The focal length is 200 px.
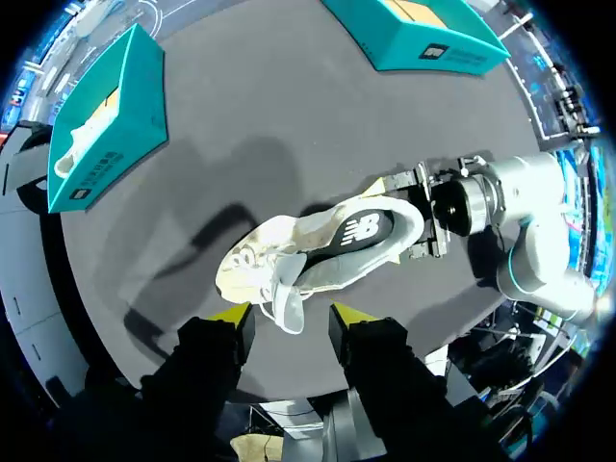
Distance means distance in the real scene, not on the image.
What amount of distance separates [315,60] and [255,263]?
1.181 feet

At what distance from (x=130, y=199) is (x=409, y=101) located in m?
0.582

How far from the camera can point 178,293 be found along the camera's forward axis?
1.085 feet

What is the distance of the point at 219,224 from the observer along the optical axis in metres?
0.314

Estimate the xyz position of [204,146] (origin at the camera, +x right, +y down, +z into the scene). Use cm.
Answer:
(-16.4, -14.2, 29.9)

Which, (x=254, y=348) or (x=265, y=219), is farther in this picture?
(x=254, y=348)

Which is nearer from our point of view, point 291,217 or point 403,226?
point 403,226

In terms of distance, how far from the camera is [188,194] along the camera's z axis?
309 mm

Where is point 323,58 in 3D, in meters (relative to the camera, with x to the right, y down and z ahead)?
(0.042, -0.315, 0.273)

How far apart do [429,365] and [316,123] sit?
0.932 metres

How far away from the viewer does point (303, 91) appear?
28.4cm

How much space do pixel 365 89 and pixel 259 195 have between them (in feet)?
0.860

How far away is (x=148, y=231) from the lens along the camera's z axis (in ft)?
1.045

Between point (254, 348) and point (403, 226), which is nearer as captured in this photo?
point (403, 226)

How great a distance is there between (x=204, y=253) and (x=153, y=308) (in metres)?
0.209

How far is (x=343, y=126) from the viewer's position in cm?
29.0

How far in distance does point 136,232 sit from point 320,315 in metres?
0.400

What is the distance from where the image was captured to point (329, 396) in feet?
2.089

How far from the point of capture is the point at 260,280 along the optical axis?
24.1cm

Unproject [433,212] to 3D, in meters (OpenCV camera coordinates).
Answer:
(0.176, -0.024, 0.229)

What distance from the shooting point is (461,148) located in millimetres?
284
